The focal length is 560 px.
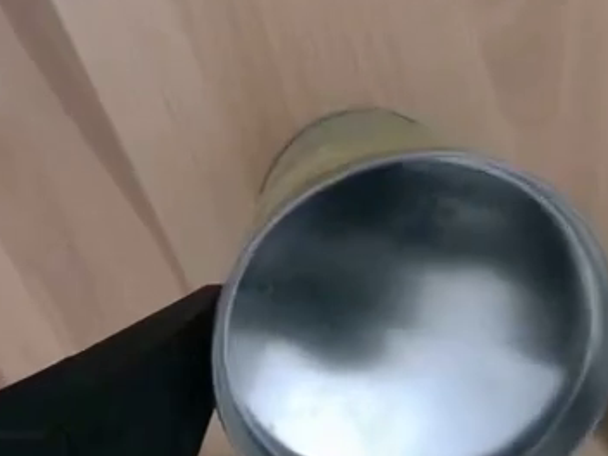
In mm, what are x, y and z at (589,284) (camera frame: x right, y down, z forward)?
(49, 10, 92)

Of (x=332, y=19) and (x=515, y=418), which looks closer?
(x=515, y=418)

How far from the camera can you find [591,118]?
0.177 meters

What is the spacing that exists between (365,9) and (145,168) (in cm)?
8.4

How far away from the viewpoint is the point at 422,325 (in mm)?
95

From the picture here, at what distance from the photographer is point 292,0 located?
0.168 meters

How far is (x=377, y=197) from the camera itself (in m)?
0.091

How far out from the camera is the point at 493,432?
0.321 ft

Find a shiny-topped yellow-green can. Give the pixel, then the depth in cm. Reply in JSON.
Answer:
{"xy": [418, 334], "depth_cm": 9.5}

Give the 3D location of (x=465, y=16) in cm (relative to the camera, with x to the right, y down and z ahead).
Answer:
(5.0, -6.6, 16.9)

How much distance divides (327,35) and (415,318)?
107mm

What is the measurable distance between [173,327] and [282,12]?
0.114 meters

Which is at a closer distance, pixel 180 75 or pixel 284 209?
pixel 284 209

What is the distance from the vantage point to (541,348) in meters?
0.095

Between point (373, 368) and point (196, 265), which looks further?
point (196, 265)

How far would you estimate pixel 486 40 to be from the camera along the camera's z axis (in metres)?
0.171

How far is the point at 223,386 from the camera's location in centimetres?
9.3
